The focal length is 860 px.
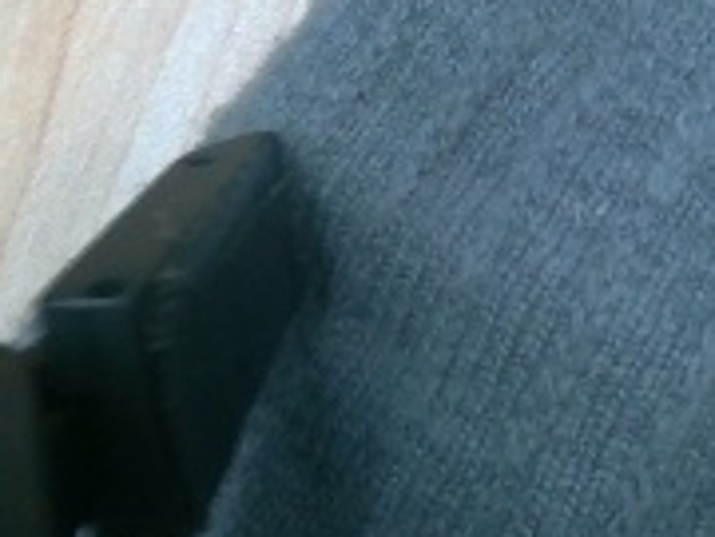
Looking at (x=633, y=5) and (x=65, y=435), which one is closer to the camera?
(x=65, y=435)

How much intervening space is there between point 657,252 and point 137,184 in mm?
69

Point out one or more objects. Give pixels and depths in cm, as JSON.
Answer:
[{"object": "grey knit", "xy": [573, 332], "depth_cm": 9.0}]

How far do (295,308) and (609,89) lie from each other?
43mm

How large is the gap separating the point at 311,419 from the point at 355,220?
0.072ft

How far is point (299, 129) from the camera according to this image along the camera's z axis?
0.10m

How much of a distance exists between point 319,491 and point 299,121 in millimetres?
42

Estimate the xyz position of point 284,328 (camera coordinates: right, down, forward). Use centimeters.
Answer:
(-0.7, 0.6, 9.5)

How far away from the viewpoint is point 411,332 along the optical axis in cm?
9.4

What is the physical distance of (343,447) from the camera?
95 millimetres

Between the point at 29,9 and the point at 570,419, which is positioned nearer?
the point at 570,419

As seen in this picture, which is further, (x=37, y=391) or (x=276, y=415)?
(x=276, y=415)

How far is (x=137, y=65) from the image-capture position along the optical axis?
0.411ft

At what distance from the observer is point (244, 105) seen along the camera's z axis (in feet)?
0.38

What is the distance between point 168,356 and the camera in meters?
0.07

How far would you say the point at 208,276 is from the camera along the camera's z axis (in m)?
0.07

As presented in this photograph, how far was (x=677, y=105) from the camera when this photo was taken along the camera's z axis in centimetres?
9.4

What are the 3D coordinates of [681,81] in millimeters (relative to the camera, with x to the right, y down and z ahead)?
(38, -22, 95)
